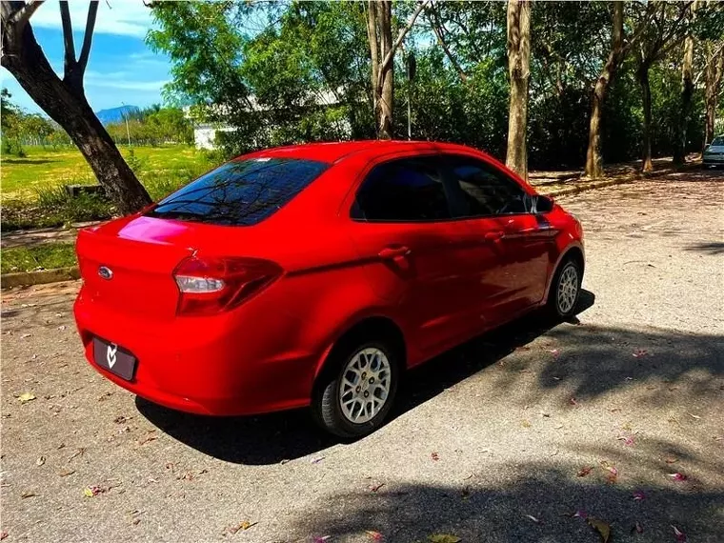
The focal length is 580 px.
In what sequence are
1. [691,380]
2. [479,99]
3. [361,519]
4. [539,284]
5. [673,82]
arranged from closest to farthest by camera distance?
[361,519] < [691,380] < [539,284] < [479,99] < [673,82]

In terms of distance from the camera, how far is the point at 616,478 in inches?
116

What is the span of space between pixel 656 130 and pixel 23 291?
3282 centimetres

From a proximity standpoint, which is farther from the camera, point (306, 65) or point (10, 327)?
point (306, 65)

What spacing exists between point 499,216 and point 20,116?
36.8 meters

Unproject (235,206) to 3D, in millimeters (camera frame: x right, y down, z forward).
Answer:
(-716, -370, 3312)

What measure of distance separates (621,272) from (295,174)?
16.9ft

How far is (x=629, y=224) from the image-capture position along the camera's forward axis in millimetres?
10820

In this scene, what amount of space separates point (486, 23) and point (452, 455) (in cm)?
2183

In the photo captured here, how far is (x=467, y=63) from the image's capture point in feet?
77.0

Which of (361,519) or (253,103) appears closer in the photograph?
(361,519)

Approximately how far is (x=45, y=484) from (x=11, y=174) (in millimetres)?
25481

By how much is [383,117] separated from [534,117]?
13.7 metres

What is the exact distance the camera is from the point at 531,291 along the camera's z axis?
15.5 feet

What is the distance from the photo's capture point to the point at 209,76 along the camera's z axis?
16797 mm

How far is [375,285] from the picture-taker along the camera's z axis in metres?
3.30

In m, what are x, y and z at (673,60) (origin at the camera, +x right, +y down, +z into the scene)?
(18.48, -12.54, 34.69)

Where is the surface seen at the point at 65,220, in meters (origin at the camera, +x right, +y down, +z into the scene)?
(-5.73, -0.98, 11.27)

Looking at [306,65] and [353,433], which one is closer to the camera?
[353,433]

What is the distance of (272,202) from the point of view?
3.25 m

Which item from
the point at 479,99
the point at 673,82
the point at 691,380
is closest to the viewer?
the point at 691,380

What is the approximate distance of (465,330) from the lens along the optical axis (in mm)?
4062

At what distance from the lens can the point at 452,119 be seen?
21.4 metres
